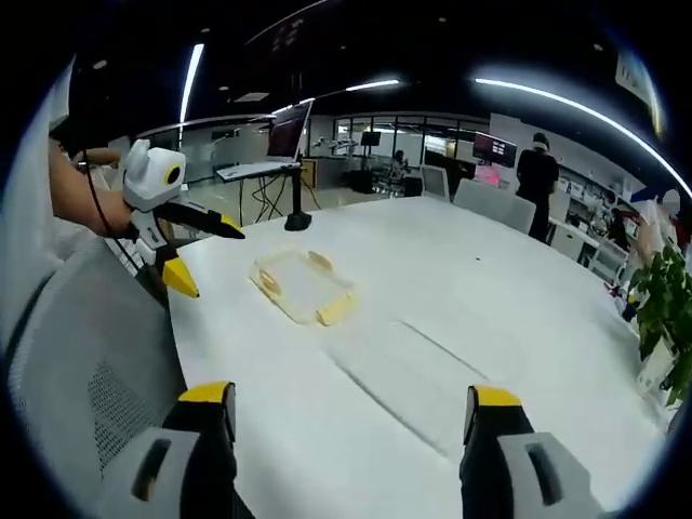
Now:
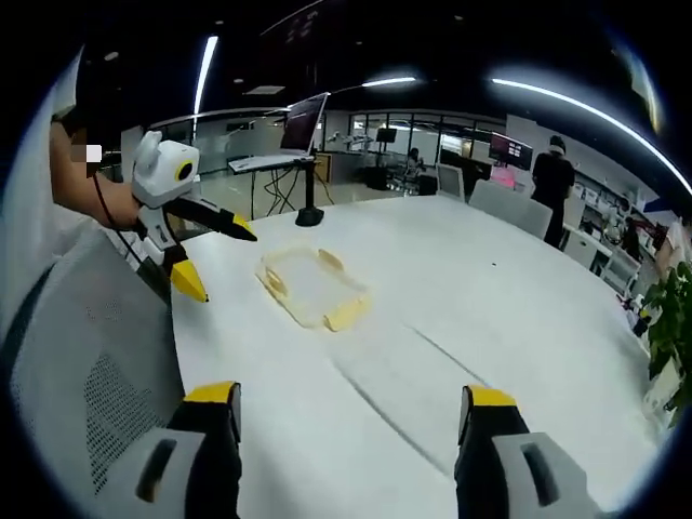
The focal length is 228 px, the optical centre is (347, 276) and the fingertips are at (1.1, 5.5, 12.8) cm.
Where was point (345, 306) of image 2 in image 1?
[335, 301]
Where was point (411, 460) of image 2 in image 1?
[413, 445]
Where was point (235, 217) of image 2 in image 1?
[222, 217]
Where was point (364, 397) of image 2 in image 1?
[360, 385]
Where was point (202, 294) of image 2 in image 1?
[193, 289]
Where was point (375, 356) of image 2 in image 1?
[368, 348]
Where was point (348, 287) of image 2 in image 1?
[337, 284]
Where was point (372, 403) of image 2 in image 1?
[368, 391]
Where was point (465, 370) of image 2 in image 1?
[459, 361]
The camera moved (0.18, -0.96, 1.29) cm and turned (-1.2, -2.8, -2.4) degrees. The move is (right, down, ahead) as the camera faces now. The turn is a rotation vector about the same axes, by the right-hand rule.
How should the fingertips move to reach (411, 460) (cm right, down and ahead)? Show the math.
Match in image 1: (413, 445)
Lens distortion: too large to triangulate
Estimated depth ≈ 13.9 cm
Right of the camera ≈ 5.3 cm
Down from the camera ≈ 15.4 cm
Offset = (right, down, depth) − fingertips = (5.3, 15.4, 13.9) − (1.1, 5.5, 12.8) = (4.2, 9.9, 1.1) cm
Between the fingers? no
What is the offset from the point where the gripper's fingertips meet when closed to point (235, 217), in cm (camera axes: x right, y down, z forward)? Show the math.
Match in image 1: (222, 217)
Lens distortion: too large to triangulate
Estimated depth ≈ 27.6 cm
Right of the camera ≈ -15.3 cm
Down from the camera ≈ -7.9 cm
Offset = (right, down, depth) − fingertips = (-15.3, -7.9, 27.6) − (1.1, 5.5, 12.8) = (-16.4, -13.4, 14.8) cm
Between the fingers? no
